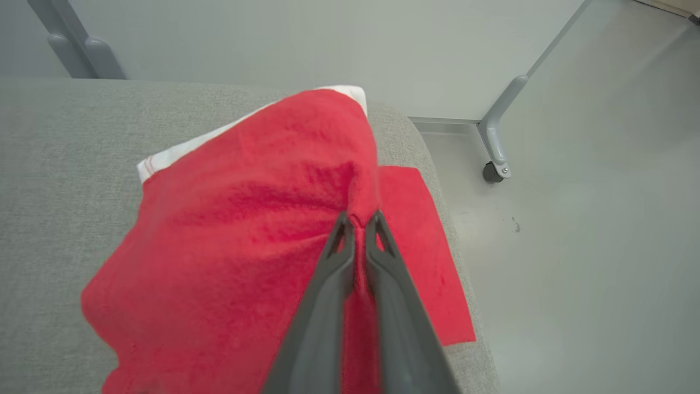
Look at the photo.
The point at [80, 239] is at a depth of 190 millimeters.
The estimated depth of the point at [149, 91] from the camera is 285 millimeters.
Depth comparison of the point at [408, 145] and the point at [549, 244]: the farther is the point at [549, 244].
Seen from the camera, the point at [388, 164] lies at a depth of 295 millimeters.
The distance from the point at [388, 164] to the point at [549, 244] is 701 millimeters.
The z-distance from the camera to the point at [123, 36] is 487 millimeters.
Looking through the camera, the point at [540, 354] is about 566 millimeters away.
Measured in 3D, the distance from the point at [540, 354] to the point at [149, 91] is 824 millimeters.
